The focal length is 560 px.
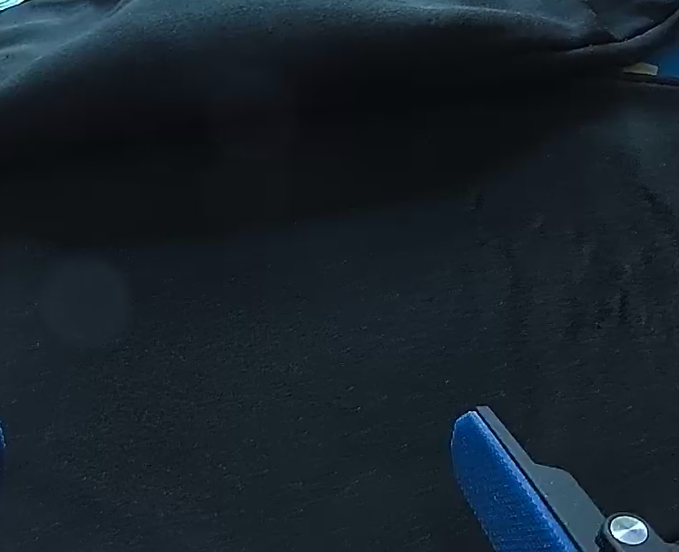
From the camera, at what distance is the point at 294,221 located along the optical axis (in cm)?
17.6

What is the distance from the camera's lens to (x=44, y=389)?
0.493ft

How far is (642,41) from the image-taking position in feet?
0.65

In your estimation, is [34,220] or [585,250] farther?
[34,220]

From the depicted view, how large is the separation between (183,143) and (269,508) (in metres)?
0.13

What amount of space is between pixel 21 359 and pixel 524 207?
169 mm

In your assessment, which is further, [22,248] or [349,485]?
[22,248]

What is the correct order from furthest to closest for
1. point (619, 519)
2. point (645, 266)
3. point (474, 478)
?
1. point (645, 266)
2. point (474, 478)
3. point (619, 519)

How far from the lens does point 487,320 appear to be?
6.06 inches

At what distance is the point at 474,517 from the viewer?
12.6 cm

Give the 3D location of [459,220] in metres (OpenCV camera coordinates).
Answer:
(0.038, -0.017, 0.172)

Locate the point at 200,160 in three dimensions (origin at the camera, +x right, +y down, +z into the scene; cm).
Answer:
(-4.9, -4.2, 19.2)

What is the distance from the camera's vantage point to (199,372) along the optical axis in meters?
0.15

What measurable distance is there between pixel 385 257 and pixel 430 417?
0.05m

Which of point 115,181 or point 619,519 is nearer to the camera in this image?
point 619,519

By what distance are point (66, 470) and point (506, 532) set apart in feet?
0.38

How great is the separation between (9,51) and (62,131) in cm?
8.9

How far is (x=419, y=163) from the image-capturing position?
0.18 metres

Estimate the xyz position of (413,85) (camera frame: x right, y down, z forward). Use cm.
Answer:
(2.8, -6.7, 19.1)

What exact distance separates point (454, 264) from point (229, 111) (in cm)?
9.5

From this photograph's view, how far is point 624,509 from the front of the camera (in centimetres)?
12.2

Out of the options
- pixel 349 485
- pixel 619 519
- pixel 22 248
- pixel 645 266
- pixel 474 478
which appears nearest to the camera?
pixel 619 519

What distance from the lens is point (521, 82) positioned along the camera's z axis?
0.632 feet
